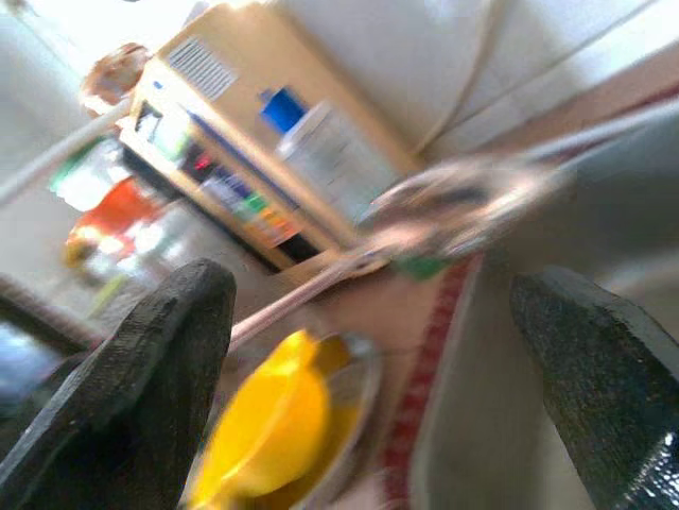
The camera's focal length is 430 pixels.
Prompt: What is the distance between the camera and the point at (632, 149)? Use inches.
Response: approx. 12.7 inches

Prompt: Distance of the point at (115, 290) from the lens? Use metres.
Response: approx. 0.435 metres

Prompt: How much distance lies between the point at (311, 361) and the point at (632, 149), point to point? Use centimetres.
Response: approx. 29.8 centimetres

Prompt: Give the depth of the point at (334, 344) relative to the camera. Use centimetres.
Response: approx. 35.8 centimetres

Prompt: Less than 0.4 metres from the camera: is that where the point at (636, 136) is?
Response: yes

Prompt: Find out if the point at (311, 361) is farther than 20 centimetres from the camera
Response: yes

